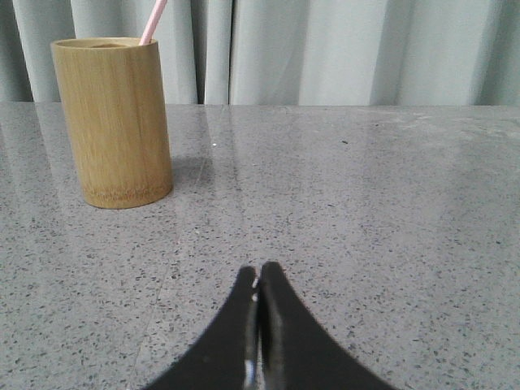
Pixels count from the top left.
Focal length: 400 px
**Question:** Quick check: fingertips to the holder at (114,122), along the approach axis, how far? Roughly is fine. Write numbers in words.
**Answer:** Twenty centimetres

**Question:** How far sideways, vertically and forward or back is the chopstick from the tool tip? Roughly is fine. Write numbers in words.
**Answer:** Left by nine centimetres; up by eight centimetres; forward by twenty-six centimetres

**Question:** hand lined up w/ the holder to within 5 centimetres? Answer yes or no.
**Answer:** No

